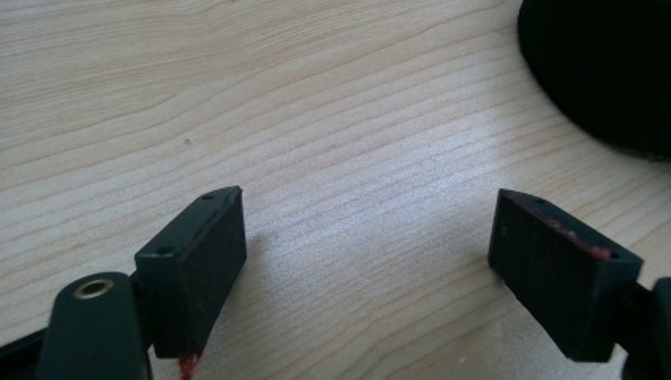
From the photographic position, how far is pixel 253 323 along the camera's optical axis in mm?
94

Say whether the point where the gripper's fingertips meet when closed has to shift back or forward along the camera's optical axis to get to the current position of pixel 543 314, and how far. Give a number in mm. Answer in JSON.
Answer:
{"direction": "back", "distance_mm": 40}

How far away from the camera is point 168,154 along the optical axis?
0.120 m

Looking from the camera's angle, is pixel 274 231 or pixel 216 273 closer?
pixel 216 273

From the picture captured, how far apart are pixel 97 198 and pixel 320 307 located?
8.2 centimetres

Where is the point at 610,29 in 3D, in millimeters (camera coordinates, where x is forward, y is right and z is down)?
(116, 94, -56)

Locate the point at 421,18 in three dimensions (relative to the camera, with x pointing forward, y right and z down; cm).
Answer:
(15.8, 4.0, -8.1)

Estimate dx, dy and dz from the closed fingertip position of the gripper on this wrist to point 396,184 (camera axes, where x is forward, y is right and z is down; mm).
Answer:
(4, 11, -8)

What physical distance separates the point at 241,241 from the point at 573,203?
10.7cm

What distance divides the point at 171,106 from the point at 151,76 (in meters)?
0.020

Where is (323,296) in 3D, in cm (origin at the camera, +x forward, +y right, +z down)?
(9.8, -0.4, 3.0)

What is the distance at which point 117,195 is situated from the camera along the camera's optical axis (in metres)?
0.113

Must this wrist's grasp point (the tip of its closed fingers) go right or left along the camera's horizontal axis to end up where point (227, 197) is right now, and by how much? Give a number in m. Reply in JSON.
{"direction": "left", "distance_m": 0.035}

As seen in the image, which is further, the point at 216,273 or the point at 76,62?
the point at 76,62

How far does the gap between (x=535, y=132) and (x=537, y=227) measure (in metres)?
0.070

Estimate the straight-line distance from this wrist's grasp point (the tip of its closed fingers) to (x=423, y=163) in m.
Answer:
0.027

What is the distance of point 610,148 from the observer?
4.90 inches

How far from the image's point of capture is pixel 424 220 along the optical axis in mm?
110

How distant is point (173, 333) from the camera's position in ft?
0.201

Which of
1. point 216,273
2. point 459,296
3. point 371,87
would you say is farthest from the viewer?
point 371,87

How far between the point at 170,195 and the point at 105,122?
1.72 inches

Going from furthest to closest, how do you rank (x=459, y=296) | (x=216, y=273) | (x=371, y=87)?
(x=371, y=87) > (x=459, y=296) > (x=216, y=273)

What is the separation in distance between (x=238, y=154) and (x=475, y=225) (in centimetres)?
8.4

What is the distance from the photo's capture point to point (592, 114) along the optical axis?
0.413 ft

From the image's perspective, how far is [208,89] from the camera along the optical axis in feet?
0.444

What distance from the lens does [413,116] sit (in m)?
0.130
